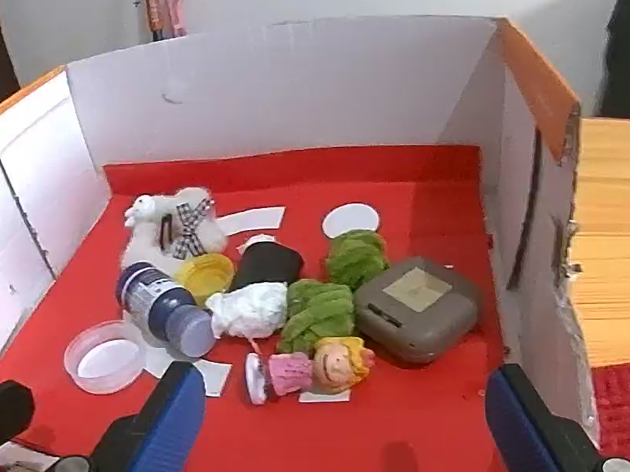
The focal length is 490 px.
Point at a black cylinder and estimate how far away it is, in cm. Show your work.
Position in the image: (271, 262)
Opposite edges: (235, 268), (303, 260)
Apparent size = sqrt((303 - 235)**2 + (268 - 260)**2) = 68 px
Physical size ~ 3.4 cm
Distance from the camera = focal length * physical size / apparent size = 490 * 3.4 / 68 = 24.5 cm
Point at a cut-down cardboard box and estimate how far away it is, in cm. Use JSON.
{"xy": [267, 89], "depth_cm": 27.3}
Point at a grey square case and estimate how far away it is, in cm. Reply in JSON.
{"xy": [416, 305], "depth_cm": 19.4}
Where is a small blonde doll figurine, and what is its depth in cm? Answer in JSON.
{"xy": [310, 368], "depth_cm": 18.4}
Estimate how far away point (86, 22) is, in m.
1.16
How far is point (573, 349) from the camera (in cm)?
13.3
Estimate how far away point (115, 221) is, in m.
0.30
